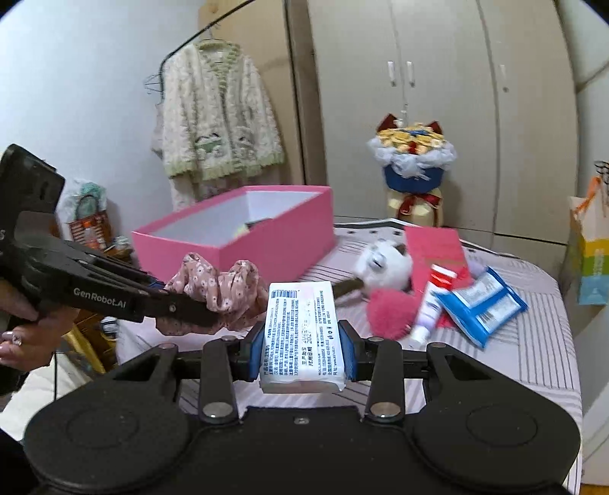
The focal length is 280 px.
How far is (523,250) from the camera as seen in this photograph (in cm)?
85.8

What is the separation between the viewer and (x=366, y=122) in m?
0.989

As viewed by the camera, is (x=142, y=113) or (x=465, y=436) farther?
(x=142, y=113)

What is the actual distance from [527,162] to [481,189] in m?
0.221

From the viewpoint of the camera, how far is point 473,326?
26.0 cm

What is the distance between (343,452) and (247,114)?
1358 mm

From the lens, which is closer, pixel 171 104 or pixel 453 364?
pixel 453 364

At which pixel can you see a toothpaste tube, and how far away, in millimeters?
(432,308), 299 millimeters

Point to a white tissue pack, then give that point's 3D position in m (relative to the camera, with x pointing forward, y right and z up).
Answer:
(301, 331), at (0.136, 0.000, -0.032)

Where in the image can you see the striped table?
(541, 343)

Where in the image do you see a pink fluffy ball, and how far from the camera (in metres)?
(388, 312), 0.288 metres

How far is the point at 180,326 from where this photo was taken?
0.612ft

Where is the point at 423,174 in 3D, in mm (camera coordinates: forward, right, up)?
(746, 356, 264)

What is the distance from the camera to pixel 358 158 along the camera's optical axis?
107.4cm

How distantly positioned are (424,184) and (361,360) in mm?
809

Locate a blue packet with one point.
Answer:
(482, 303)

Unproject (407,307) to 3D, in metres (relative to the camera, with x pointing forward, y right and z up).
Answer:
(0.295, 0.117, -0.047)

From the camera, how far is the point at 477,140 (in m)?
0.802

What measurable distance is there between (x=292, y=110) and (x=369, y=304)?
3.985 ft

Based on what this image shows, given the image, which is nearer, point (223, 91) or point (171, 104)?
point (171, 104)

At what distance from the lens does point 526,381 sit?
0.200m

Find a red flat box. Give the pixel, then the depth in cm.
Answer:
(436, 248), 38.6 cm

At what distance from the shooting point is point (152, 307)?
15.7 centimetres
